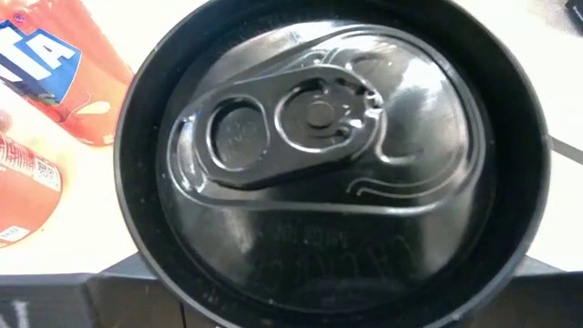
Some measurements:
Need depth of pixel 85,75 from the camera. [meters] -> 0.168 meters
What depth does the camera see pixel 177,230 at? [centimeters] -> 6.8 centimeters
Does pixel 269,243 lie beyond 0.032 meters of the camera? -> Yep
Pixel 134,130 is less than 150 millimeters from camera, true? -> Yep
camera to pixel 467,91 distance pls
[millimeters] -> 71 millimeters
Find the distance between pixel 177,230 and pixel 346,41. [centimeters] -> 6.1 centimeters
